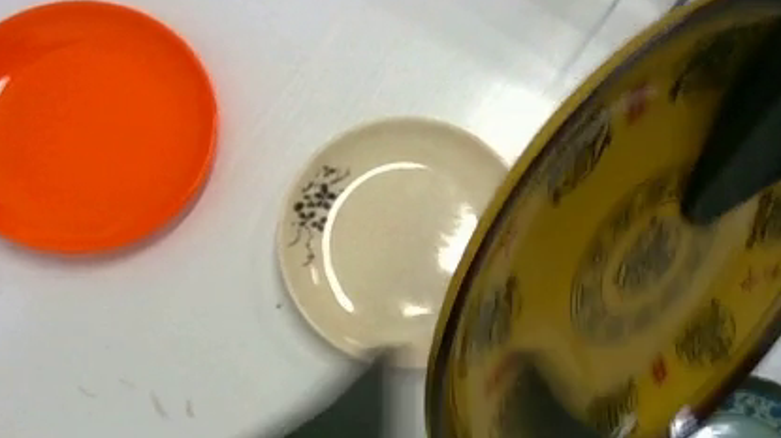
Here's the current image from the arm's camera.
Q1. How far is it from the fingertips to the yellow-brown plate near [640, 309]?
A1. 85 mm

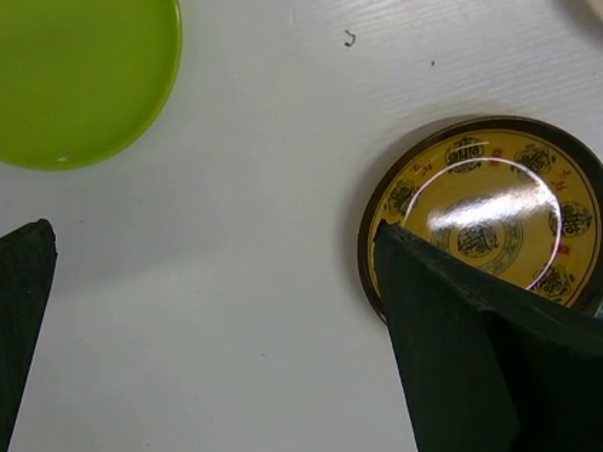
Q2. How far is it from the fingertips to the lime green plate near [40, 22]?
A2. 210 mm

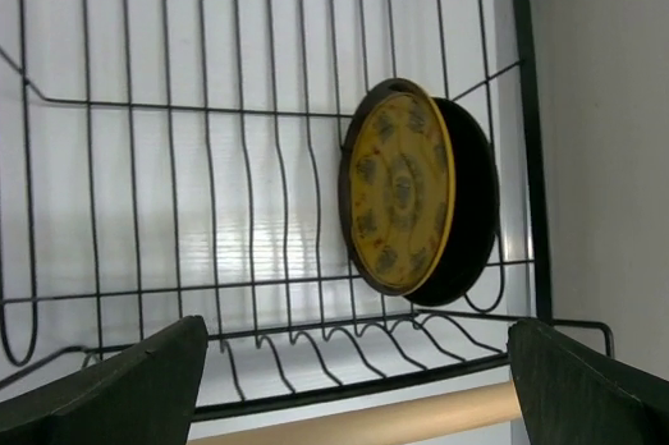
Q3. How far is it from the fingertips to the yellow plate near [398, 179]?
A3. 228 mm

